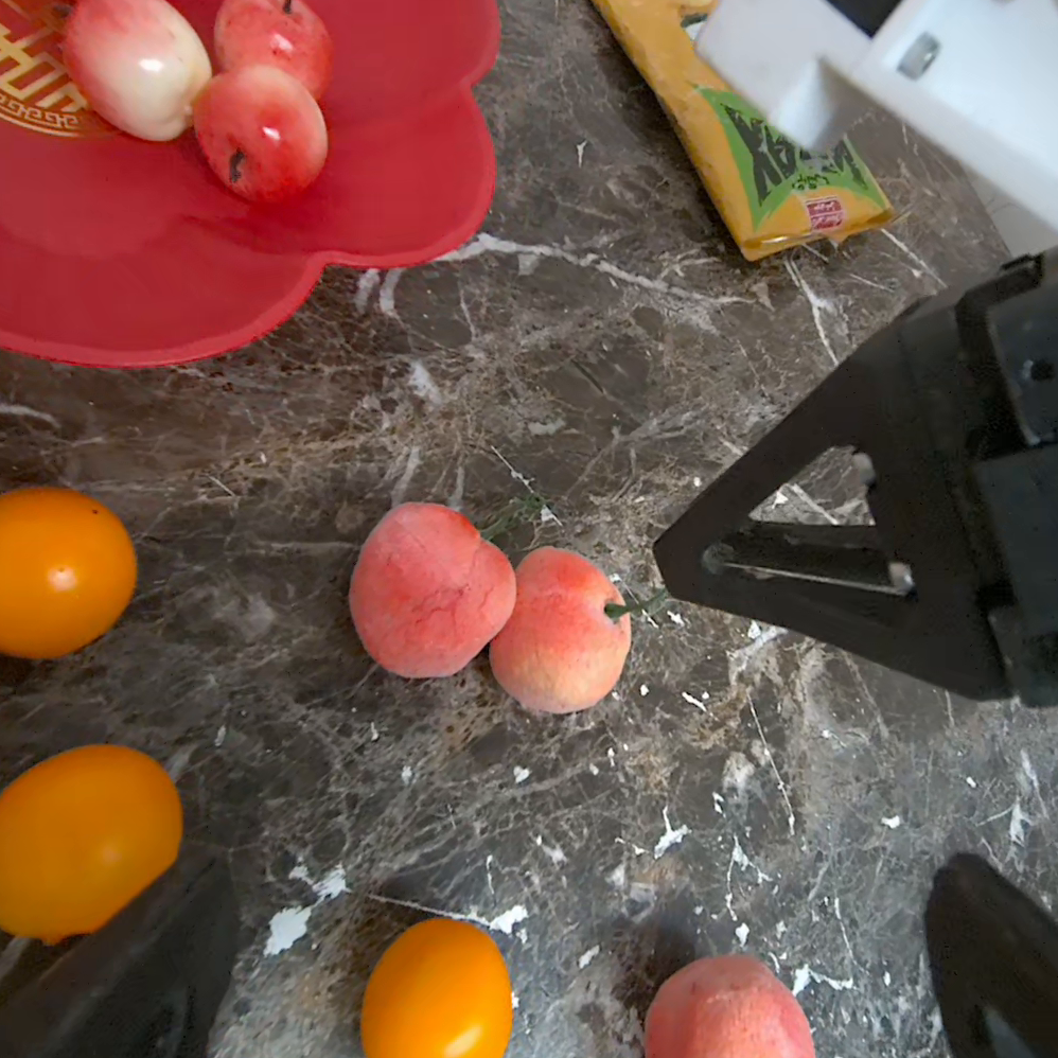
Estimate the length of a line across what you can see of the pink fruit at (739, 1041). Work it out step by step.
Real size ≈ 4.2 cm
Edges: (645, 1041), (812, 1041)
Size in pixels = 812 − 645 = 167 px
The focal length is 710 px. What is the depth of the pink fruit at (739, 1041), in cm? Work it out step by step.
Depth = focal length × real size / size in pixels = 710 × 4.2 / 167 = 17.9 cm
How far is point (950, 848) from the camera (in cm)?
28.5
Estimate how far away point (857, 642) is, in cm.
15.2
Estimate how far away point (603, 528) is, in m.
0.26
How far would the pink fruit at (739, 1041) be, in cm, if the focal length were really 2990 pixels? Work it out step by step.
Depth = focal length × real size / size in pixels = 2990 × 4.2 / 167 = 75.2 cm
